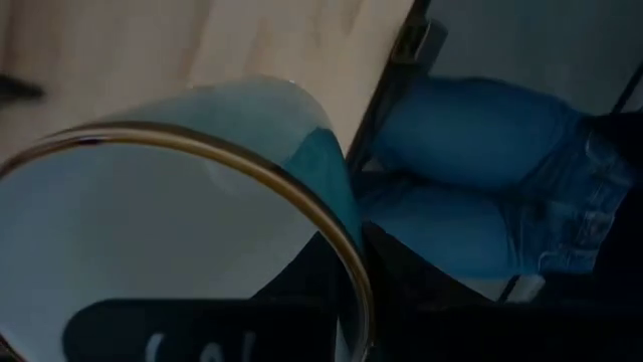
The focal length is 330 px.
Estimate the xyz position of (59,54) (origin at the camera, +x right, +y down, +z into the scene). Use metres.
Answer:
(-0.234, -0.114, 0.285)

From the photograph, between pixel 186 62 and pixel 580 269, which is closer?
pixel 186 62

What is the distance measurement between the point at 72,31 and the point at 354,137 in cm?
29.7

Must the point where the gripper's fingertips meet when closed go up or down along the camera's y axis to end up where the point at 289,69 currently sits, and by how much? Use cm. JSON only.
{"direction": "up", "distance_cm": 14.3}

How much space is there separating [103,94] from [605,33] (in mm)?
2129

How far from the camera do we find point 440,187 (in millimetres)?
663

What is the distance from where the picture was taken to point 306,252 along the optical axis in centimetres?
8.1

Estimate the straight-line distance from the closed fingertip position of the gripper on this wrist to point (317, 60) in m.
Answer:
0.296

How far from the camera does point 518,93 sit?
587 millimetres

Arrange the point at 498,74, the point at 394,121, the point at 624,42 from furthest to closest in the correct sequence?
the point at 624,42
the point at 498,74
the point at 394,121

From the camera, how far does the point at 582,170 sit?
1.875 ft

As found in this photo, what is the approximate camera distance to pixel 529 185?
613 millimetres

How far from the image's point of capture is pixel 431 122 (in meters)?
0.567

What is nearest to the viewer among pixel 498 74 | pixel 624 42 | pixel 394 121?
pixel 394 121

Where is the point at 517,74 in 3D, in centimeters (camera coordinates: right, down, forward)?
(89.4, -50.0, 148.5)

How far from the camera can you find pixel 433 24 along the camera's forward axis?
332 millimetres

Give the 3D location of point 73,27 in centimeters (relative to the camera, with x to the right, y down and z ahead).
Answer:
(-21.9, -13.6, 28.2)

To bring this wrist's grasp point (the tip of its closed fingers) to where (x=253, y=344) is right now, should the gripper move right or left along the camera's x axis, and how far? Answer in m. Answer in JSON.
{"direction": "left", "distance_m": 0.018}

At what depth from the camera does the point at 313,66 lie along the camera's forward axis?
1.188 ft

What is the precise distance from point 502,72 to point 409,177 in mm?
1096

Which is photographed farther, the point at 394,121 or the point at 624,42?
the point at 624,42

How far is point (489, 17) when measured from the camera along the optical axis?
4.381 ft

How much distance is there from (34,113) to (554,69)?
191.7cm

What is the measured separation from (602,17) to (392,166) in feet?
5.371

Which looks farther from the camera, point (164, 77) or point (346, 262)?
point (164, 77)

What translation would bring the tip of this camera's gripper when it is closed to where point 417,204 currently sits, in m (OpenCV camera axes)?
(0.174, 0.022, 0.532)

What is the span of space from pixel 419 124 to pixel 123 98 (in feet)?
1.456
